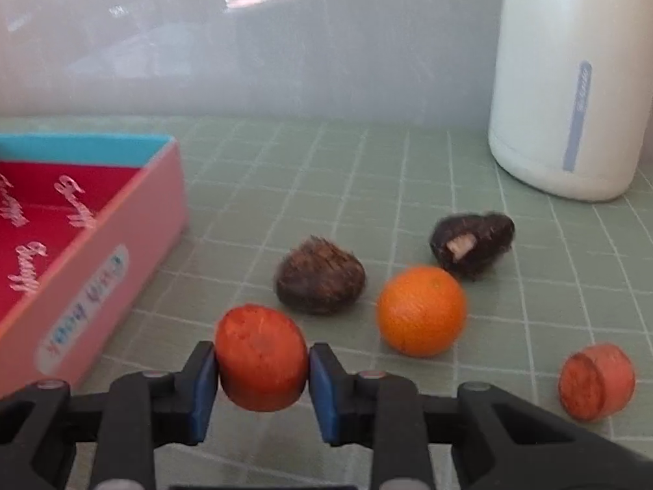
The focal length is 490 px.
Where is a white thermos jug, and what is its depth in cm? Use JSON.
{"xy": [579, 36], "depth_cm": 23.1}
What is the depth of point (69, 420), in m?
0.082
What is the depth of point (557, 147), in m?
0.271
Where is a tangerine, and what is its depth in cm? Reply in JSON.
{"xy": [421, 309], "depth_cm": 18.0}
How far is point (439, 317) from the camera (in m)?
0.178
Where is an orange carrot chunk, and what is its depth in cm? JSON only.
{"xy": [262, 350], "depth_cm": 11.8}
